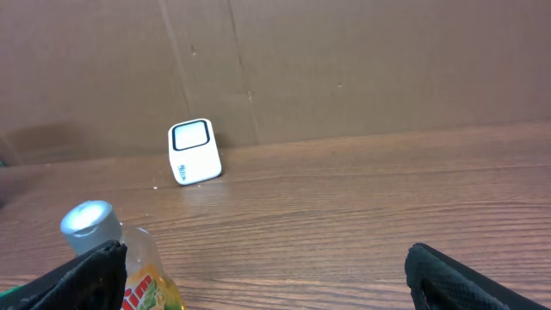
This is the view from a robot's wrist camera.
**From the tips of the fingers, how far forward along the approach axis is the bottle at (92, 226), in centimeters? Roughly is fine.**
Still 7 cm.

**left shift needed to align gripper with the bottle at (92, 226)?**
yep

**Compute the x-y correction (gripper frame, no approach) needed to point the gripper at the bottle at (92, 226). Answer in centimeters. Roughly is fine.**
You'd move 12 cm to the left and 5 cm down.

